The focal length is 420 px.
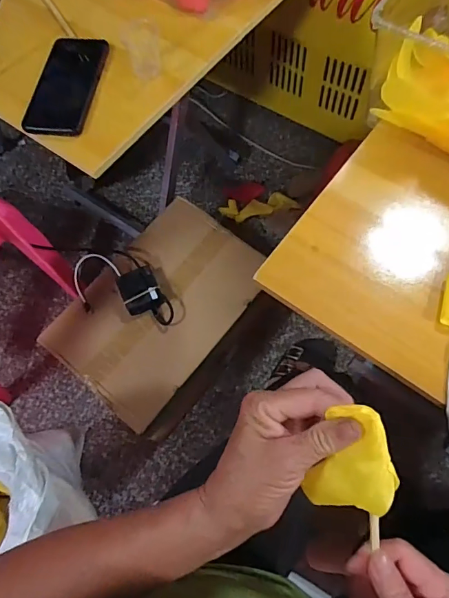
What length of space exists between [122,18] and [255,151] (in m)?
0.622

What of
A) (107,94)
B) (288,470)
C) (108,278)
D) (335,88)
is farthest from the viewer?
(335,88)

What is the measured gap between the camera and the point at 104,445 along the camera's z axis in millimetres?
893

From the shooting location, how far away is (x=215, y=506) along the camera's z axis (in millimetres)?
269

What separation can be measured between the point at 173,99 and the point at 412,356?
44.4 centimetres

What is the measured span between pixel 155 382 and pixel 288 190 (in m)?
0.644

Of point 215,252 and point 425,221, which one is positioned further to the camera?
point 215,252

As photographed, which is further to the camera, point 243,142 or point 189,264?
point 243,142

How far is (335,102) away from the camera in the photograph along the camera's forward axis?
3.512 ft

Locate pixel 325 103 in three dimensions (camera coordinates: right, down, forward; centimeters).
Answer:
(26.0, -50.4, 108.8)

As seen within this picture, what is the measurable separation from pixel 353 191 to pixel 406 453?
0.596m

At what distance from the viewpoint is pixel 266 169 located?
118.2 centimetres

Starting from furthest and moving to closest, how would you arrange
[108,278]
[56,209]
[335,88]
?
[56,209] > [335,88] > [108,278]

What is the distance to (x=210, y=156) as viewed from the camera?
119.3cm

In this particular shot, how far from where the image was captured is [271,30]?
103.8cm

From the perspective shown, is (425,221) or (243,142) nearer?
(425,221)

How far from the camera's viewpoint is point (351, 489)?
0.273 metres

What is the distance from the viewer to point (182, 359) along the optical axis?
0.780m

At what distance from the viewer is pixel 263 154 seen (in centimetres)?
120.6

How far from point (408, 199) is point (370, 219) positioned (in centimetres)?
5.7

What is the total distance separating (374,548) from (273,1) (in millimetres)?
718

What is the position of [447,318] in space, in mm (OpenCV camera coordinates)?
(239, 21, 447)

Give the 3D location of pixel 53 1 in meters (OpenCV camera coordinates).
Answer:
(-0.256, -0.445, 0.636)
